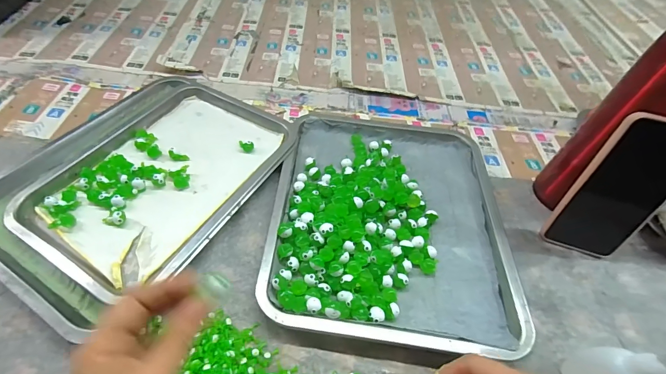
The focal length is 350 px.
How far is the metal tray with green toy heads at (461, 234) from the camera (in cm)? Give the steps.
Opposite edges: (255, 299), (526, 299)
Real span ≈ 33.0 cm
Span in pixels = 526 - 255 = 271 px
Depth = focal length · real span / span in pixels = 350 · 33.0 / 271 = 42.6 cm
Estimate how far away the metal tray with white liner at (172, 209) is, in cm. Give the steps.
Opposite edges: (232, 97), (59, 270)
Real span ≈ 31.0 cm
Span in pixels = √((232 - 59)² + (270 - 97)²) = 245 px
Depth = focal length · real span / span in pixels = 350 · 31.0 / 245 = 44.3 cm
